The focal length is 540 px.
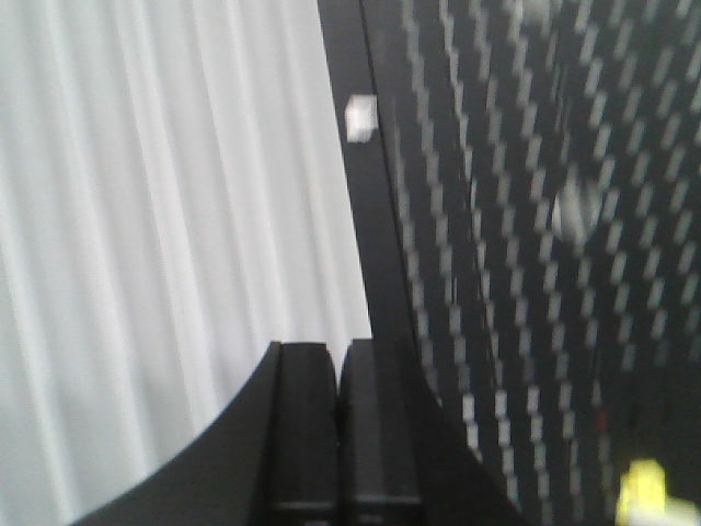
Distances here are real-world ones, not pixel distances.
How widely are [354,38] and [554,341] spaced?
0.570 ft

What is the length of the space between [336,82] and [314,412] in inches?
8.09

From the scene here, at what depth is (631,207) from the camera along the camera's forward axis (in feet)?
0.826

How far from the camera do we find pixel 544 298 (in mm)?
258

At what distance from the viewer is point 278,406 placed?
3.47 inches

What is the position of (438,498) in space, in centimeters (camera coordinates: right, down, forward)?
(1.3, 3.2, 6.8)

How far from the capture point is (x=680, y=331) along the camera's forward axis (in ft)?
0.836

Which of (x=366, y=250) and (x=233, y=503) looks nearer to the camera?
(x=233, y=503)

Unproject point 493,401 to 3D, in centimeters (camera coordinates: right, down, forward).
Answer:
(7.6, 7.9, 26.5)

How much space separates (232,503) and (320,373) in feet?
0.123

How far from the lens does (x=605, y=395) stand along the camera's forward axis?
26.0cm

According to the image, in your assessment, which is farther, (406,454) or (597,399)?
(597,399)

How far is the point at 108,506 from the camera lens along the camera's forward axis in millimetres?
63

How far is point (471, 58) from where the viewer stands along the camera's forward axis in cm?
25.3

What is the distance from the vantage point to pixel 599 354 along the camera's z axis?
10.18 inches

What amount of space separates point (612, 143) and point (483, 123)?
0.059 metres

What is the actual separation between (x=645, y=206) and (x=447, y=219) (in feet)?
0.296

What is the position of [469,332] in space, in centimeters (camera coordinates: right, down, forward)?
(6.4, 4.5, 26.3)

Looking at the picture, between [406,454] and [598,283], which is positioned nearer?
[406,454]

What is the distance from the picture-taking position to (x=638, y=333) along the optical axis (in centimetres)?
25.6

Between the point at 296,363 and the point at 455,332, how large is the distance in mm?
177
